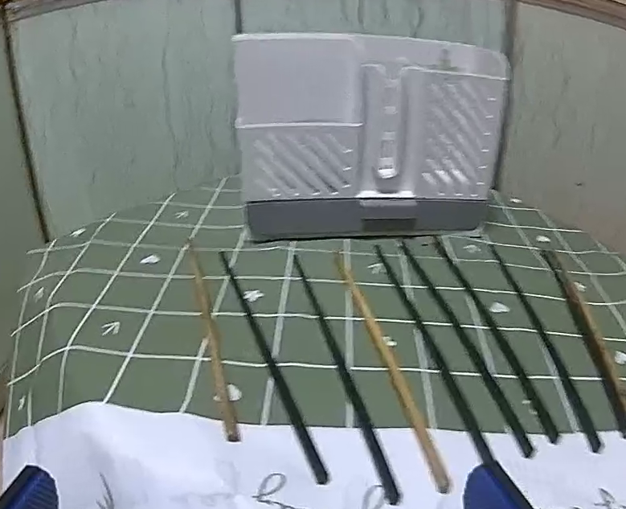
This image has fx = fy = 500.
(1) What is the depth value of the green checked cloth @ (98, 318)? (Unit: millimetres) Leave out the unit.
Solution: 340
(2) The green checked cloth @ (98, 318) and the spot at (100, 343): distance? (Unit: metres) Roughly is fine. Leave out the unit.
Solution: 0.03
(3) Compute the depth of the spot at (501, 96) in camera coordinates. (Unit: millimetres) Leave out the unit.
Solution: 412
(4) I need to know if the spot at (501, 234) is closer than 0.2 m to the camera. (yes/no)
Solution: no
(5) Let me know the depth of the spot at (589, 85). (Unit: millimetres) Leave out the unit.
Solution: 747
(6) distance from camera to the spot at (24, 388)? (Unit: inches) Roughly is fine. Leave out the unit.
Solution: 13
